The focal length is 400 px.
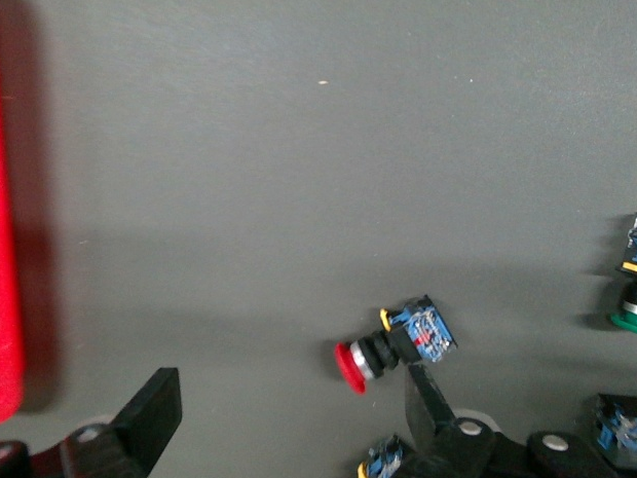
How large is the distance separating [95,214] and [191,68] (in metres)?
0.128

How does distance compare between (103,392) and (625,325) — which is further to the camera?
(103,392)

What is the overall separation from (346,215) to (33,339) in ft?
0.890

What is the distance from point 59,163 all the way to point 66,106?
0.136 ft

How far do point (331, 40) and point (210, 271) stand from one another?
181mm

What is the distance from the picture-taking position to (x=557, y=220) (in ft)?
0.881

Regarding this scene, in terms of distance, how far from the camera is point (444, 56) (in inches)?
10.05

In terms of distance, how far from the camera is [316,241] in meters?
0.285

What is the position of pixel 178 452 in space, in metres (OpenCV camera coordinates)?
(-0.117, 0.178, 0.328)

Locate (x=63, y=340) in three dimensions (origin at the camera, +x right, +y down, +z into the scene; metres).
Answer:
(-0.205, 0.082, 0.317)

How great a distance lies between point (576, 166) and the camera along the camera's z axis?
26.1 cm

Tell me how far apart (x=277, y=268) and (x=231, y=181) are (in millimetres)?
71

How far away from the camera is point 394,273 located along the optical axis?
0.934 feet

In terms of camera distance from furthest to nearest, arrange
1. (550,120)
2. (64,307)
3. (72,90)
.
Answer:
(64,307) > (72,90) > (550,120)

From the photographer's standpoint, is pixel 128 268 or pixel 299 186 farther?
pixel 128 268

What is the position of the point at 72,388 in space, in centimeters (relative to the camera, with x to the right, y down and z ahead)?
(-20.3, 12.3, 32.4)

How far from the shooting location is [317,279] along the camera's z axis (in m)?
0.290

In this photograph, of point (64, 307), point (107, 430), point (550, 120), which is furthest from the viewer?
point (64, 307)

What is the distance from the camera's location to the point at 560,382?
0.290 meters

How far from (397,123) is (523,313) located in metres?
0.161

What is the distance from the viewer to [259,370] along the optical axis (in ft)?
1.010

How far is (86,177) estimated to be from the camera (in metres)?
0.289

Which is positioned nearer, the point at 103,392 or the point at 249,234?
the point at 249,234
